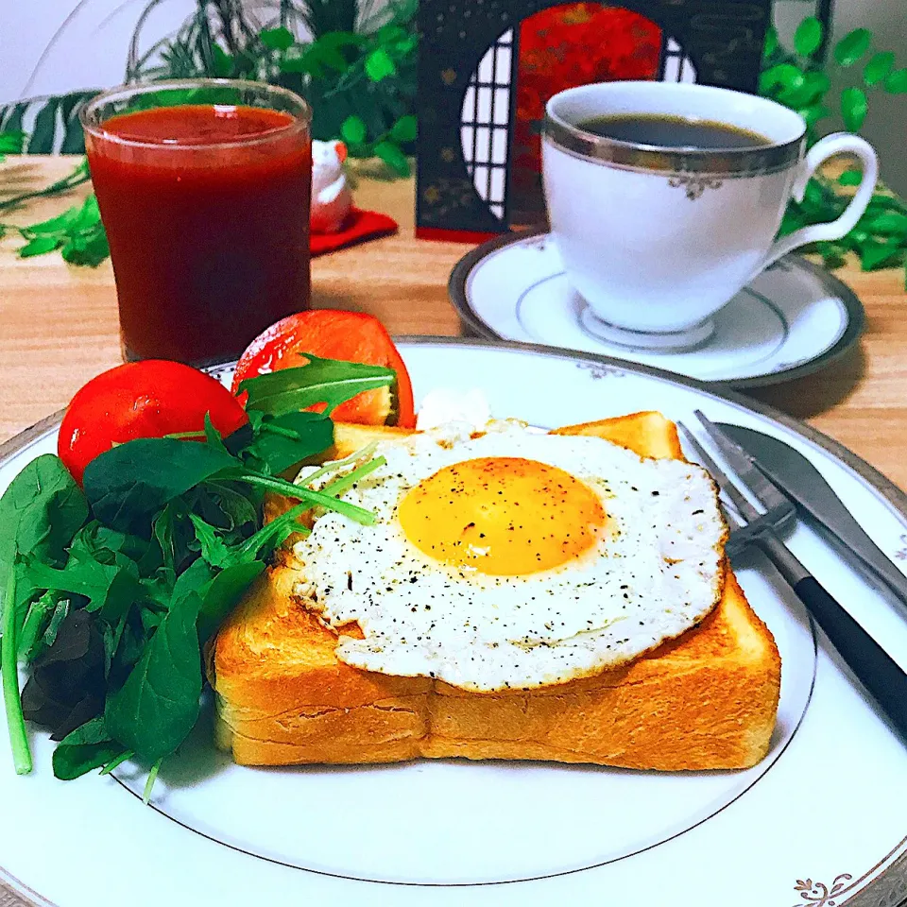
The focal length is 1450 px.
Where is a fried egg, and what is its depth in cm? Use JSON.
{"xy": [513, 558], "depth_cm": 34.7}
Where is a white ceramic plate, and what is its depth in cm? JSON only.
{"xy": [733, 352], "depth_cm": 47.5}
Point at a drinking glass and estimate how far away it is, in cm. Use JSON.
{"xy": [203, 213], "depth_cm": 43.4}
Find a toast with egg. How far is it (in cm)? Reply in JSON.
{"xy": [534, 724], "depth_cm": 33.0}
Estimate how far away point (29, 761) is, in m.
0.315
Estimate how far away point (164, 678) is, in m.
0.317
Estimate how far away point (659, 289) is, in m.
0.464
